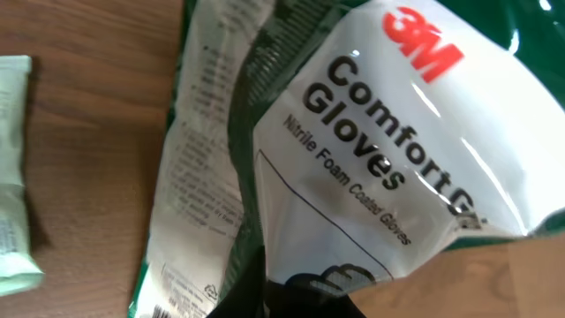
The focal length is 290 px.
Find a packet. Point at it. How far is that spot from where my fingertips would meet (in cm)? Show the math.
Where the fingertips would meet: at (282, 260), depth ≈ 9.5 cm
Packet: at (20, 272), depth ≈ 14.7 cm
Forward = object depth - fingertip depth = 14.7 - 9.5 = 5.2 cm
Right of the fingertips ≈ -13.6 cm
Down from the fingertips ≈ 2.5 cm
Straight-line distance = sqrt(forward^2 + right^2 + down^2) = sqrt(5.2^2 + (-13.6)^2 + 2.5^2) = 14.8 cm
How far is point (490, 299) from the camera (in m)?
0.453
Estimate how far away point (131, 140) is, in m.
0.201
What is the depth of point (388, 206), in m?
0.062
